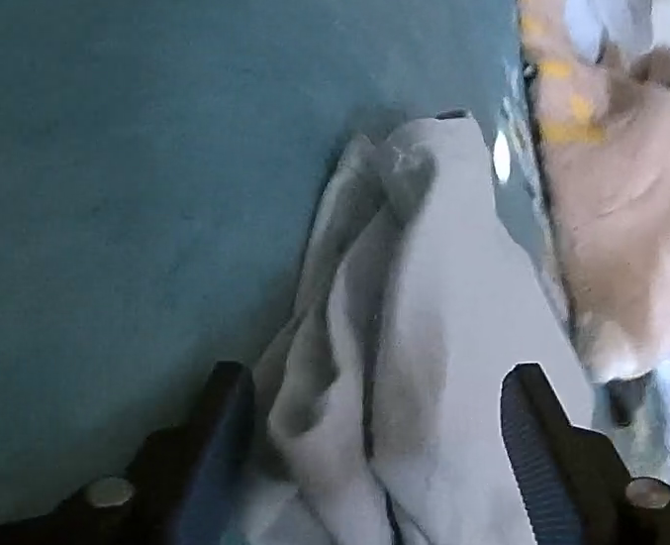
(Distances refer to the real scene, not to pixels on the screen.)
Give me the direct distance from pixel (x=663, y=402) to pixel (x=600, y=253).
54.7 centimetres
How far does pixel (x=538, y=130) lie from the point of view of this shot?
42.9 centimetres
What's the 3D distance pixel (x=259, y=350) to pixel (x=304, y=397)?
1.8 centimetres
